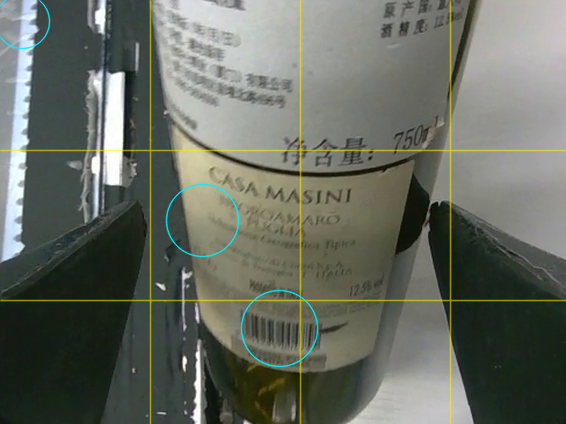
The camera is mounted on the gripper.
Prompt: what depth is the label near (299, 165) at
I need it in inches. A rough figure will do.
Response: 4 inches

